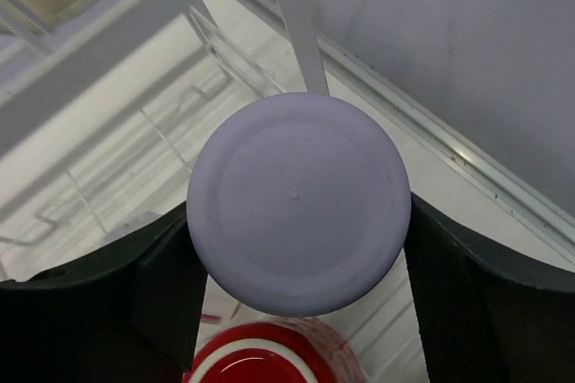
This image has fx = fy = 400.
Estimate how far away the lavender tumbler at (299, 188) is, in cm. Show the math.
True span ≈ 6.3 cm
Edge pixels: (299, 93), (299, 315)
Apparent span = 315 − 93 = 222 px
Depth = focal length × true span ÷ apparent span = 400 × 6.3 ÷ 222 = 11.4 cm
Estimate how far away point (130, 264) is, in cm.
8.2
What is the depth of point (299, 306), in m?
0.10
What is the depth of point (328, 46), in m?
0.43
